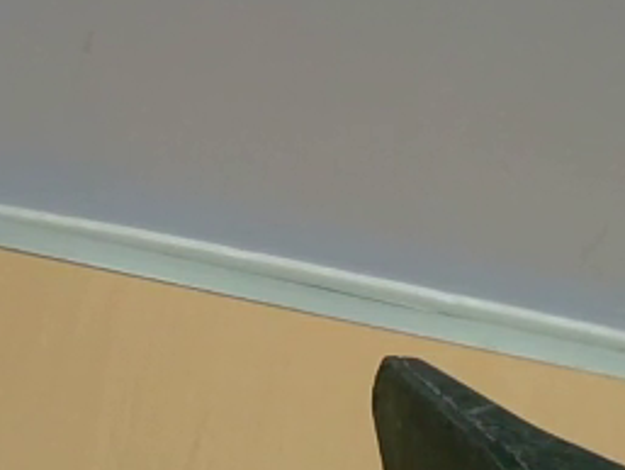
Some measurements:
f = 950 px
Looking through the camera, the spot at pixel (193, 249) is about 58.6 cm away.
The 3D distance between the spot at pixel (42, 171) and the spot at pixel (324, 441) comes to 23.0 cm.
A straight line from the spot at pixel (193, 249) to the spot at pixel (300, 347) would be 9.1 cm long.
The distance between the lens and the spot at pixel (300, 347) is 55.7 cm.
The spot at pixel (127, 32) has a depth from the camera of 48.8 cm.
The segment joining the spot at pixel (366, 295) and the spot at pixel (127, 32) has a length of 21.9 cm.
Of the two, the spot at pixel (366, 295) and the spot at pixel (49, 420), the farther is the spot at pixel (366, 295).
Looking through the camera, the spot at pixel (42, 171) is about 56.1 cm away.
